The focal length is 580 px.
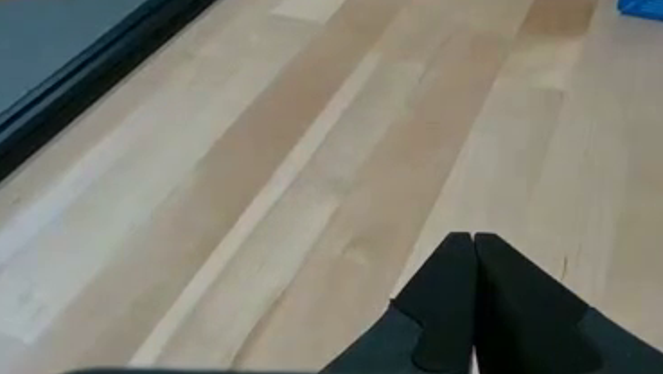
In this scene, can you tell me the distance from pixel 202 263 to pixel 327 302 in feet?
0.22

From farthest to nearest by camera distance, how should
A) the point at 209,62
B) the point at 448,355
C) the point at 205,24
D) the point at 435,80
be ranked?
the point at 205,24 → the point at 209,62 → the point at 435,80 → the point at 448,355

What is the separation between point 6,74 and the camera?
6.161ft

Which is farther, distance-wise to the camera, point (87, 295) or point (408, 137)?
point (408, 137)

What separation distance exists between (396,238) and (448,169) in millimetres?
55

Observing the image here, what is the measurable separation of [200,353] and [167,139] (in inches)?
5.80

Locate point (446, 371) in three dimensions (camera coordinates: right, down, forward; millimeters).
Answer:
(12, 19, 59)

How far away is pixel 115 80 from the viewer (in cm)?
41.1

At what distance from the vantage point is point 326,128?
0.36 meters

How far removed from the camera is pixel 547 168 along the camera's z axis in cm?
31.4

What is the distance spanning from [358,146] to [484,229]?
0.09 metres

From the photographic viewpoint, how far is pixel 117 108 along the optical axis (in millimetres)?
393

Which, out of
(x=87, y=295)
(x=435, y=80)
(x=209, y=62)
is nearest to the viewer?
(x=87, y=295)

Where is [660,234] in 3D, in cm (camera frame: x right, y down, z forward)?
(16.6, 2.5, 27.5)

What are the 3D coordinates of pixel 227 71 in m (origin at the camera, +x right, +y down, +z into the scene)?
(-0.069, -0.079, 0.408)

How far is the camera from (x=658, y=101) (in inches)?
13.39

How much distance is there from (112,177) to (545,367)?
32.6 cm

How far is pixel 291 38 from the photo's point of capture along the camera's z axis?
426 mm

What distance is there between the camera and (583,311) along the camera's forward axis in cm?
7.0

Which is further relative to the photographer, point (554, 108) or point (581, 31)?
point (581, 31)

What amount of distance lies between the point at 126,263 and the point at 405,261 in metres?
0.14

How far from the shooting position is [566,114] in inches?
13.46
